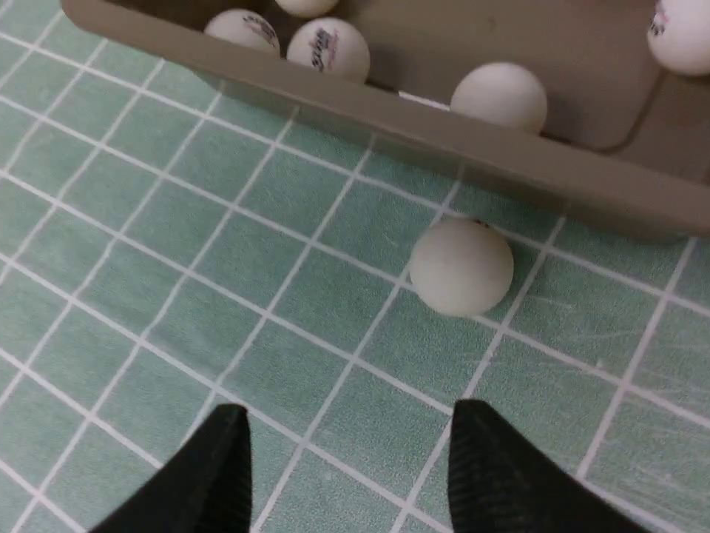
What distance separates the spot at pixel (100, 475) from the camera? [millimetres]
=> Looks like 234 millimetres.
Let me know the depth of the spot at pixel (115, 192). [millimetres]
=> I'd estimate 270 millimetres.
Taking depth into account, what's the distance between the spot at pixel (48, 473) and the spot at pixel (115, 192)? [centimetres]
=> About 11.1 centimetres apart.
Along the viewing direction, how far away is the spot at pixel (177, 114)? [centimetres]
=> Roughly 27.6 centimetres from the viewpoint.
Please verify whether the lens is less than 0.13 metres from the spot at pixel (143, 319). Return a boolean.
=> false
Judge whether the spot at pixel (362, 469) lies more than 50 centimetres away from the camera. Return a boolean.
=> false
